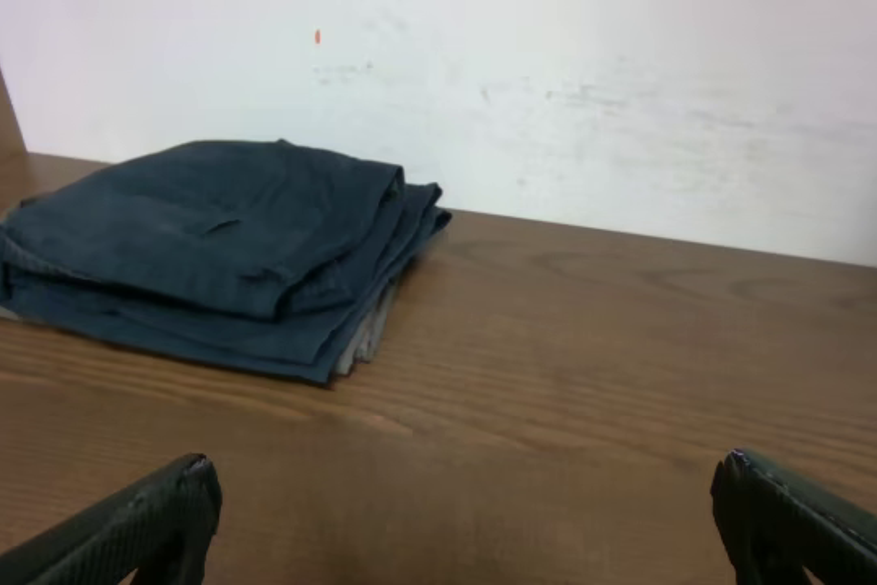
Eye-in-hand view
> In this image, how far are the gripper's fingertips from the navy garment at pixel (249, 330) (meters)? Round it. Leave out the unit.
0.28
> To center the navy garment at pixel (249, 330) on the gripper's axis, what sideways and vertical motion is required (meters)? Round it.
left by 0.14, then down by 0.10
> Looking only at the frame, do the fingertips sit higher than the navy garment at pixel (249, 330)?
no
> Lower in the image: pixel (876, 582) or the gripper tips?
pixel (876, 582)
